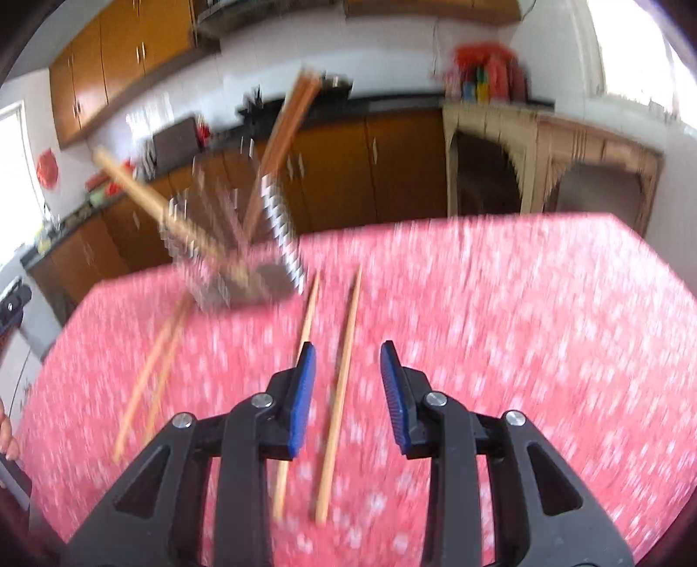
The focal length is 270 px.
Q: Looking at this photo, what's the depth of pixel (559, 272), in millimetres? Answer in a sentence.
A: Along the camera's viewing axis, pixel (559, 272) is 264 millimetres out.
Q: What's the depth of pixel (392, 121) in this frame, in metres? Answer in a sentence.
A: Looking through the camera, pixel (392, 121) is about 1.129 metres away.
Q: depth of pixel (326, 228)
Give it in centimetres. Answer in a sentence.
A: The estimated depth of pixel (326, 228) from the camera is 150.0 centimetres.
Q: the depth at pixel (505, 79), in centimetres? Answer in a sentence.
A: Measured from the camera, pixel (505, 79) is 104.2 centimetres away.
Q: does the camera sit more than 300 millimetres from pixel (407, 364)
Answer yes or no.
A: no
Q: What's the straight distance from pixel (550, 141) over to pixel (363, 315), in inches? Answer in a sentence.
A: A straight line from pixel (550, 141) to pixel (363, 315) would be 26.2 inches long.
